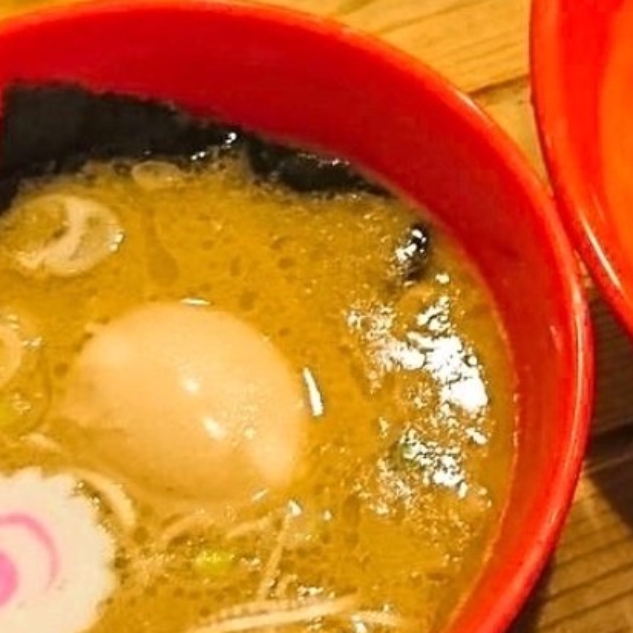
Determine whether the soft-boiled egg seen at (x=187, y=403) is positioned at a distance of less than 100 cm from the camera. Yes
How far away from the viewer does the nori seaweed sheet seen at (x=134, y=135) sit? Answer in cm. 54.8 cm
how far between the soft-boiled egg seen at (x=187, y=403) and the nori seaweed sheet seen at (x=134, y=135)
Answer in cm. 6.2 cm
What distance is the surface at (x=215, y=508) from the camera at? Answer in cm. 51.8 cm
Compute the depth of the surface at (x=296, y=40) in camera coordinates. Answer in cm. 53.2 cm
